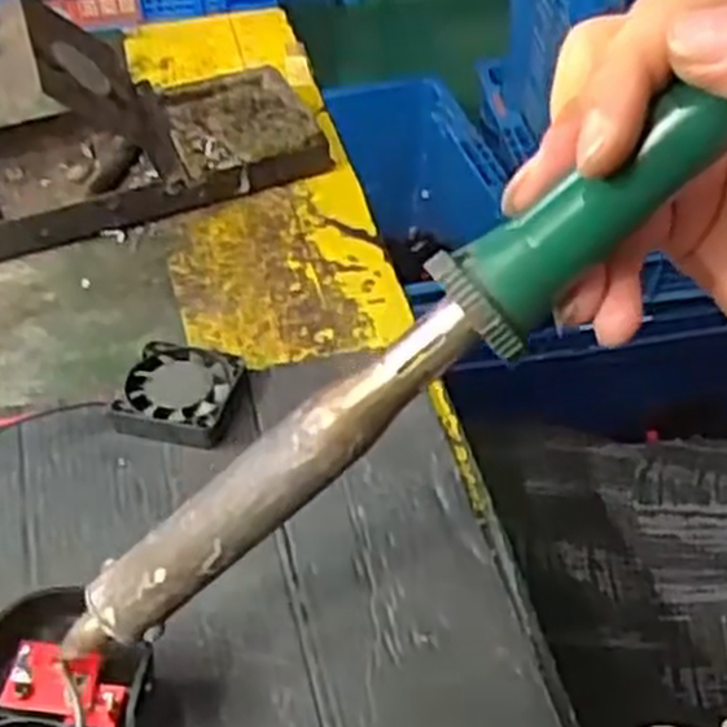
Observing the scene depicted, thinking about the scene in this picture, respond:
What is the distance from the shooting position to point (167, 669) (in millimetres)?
302

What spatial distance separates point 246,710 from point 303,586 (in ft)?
0.15

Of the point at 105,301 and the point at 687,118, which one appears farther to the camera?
the point at 105,301

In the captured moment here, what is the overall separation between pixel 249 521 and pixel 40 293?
0.712 ft

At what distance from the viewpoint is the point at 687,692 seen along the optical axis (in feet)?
1.26

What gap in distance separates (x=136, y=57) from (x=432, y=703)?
0.39 metres

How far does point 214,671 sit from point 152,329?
16.0 cm

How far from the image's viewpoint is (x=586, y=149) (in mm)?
227

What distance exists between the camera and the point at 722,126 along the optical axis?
235 millimetres

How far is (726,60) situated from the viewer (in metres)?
0.22

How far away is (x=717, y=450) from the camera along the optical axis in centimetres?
44.4

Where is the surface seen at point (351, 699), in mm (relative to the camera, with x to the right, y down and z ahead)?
(-3, 100, 296)

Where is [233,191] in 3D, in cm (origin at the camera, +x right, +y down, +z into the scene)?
(-5.7, -7.6, 46.3)

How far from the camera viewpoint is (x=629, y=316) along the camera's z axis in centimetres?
25.1

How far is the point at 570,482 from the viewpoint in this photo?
42.2cm

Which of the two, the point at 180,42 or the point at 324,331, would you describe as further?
the point at 180,42

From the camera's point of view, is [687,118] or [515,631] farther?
[515,631]

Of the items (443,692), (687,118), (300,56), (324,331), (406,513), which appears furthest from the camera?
(300,56)

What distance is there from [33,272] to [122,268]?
36mm

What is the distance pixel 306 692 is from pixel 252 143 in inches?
10.19

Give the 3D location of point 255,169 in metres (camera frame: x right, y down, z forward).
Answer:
(-0.047, -0.086, 0.462)

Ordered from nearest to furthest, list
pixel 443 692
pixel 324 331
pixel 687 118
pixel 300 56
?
pixel 687 118
pixel 443 692
pixel 324 331
pixel 300 56

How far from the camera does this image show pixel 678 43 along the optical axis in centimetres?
22.7
